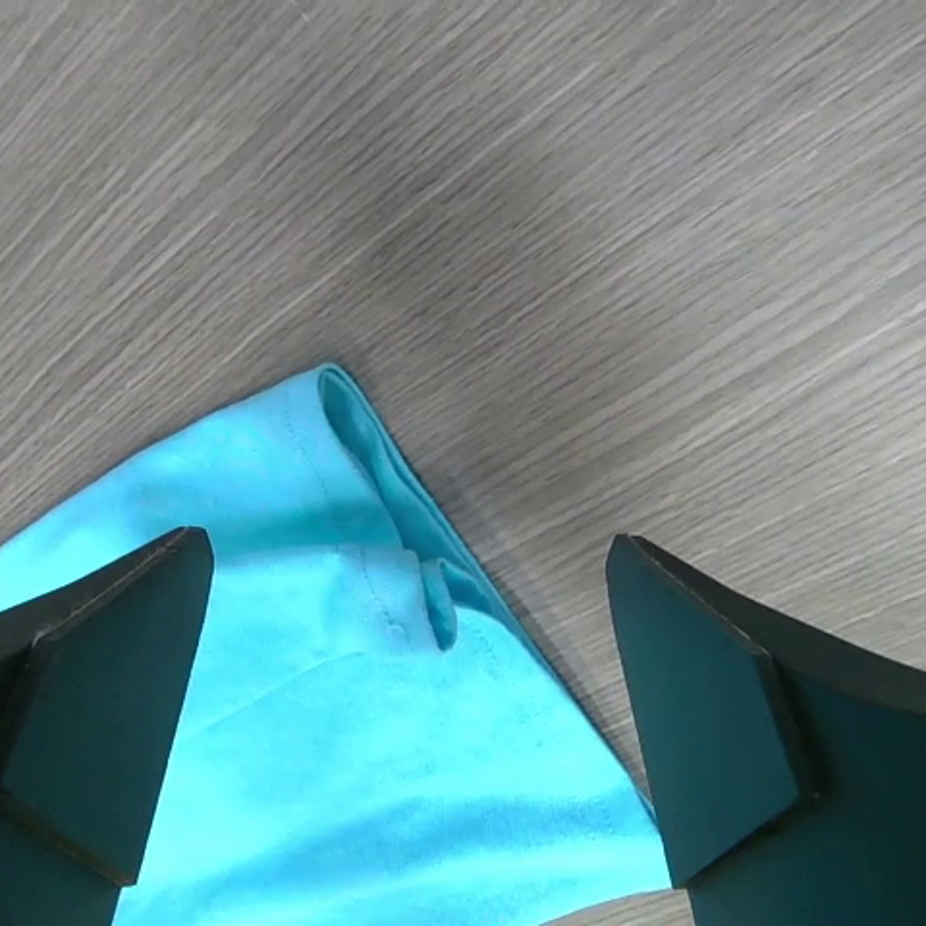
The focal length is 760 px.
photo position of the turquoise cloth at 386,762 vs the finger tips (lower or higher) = lower
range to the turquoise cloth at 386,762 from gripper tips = 126 mm
